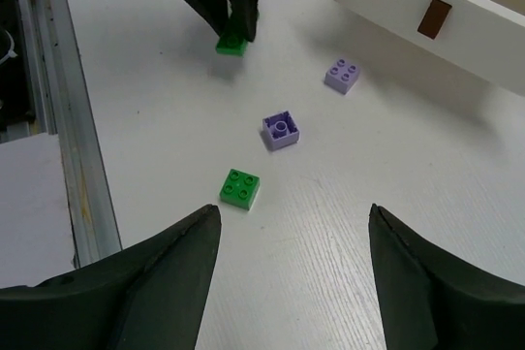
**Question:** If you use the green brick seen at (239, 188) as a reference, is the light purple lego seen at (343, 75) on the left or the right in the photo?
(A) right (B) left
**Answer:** A

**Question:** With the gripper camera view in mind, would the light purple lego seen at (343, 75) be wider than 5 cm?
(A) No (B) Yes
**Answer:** A

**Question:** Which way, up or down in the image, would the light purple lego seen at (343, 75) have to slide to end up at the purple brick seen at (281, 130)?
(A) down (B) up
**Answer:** A

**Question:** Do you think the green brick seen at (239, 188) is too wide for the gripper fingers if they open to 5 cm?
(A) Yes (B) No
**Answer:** B

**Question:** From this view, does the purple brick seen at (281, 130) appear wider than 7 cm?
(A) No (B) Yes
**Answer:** A

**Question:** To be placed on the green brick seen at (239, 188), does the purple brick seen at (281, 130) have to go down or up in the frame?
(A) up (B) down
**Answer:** B

